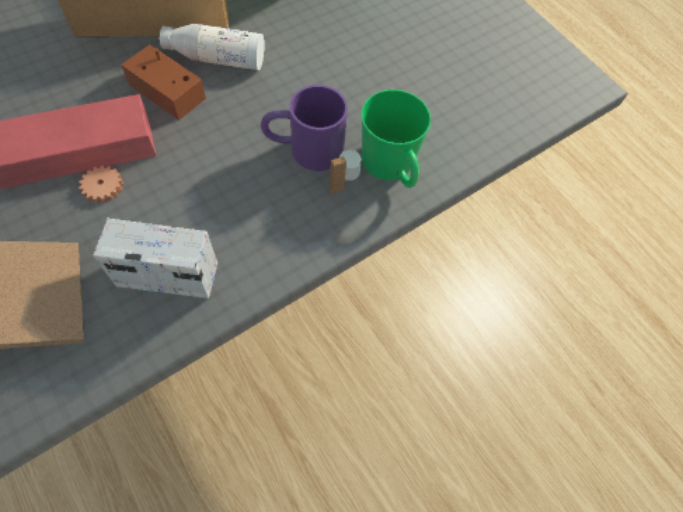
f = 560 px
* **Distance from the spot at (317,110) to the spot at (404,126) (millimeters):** 115
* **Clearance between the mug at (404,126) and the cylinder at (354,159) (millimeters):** 5
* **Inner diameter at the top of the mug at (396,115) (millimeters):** 80
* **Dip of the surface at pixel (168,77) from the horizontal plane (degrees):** 0
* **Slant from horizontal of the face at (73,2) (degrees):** 90
